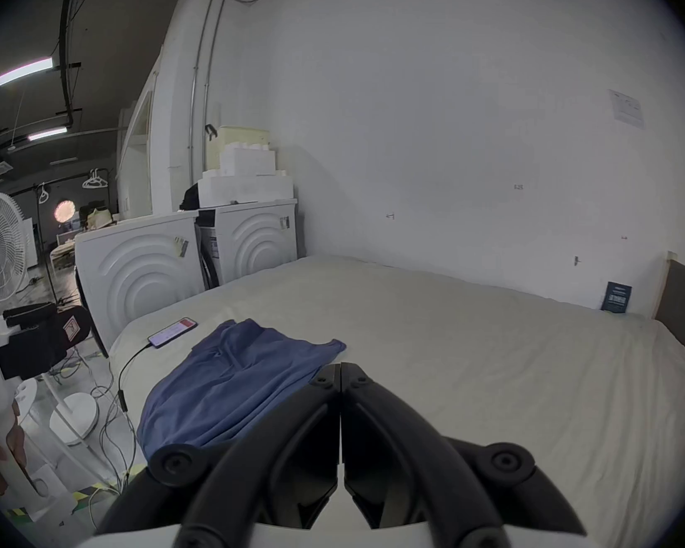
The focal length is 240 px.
The z-distance from the camera to the point at x=285, y=75 is 132 centimeters.
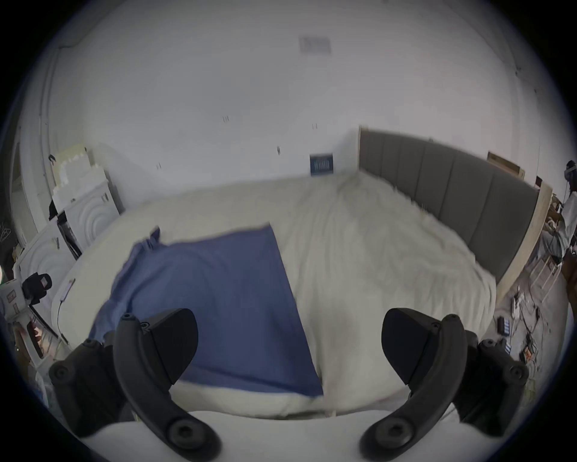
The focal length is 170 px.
The z-distance from the camera to the point at x=272, y=178 is 123 centimeters.
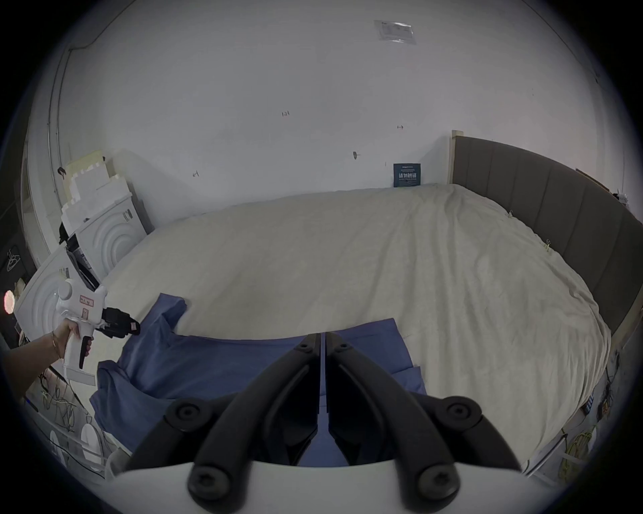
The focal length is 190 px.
The z-distance from the camera to the point at x=330, y=244 is 52 centimeters.
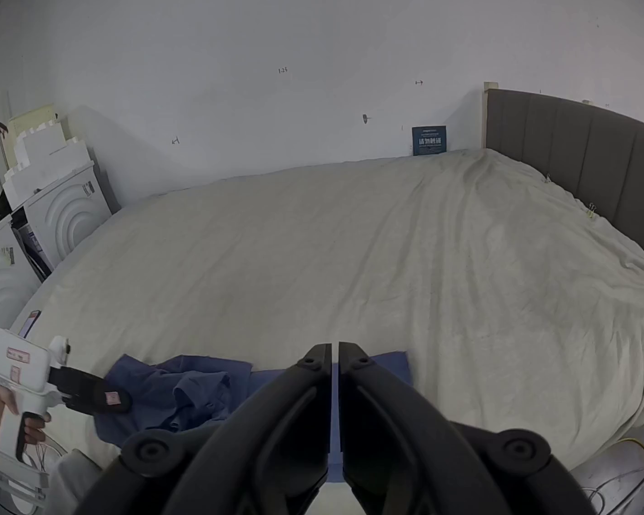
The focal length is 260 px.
The z-distance from the camera to the point at x=508, y=190 is 60 centimeters.
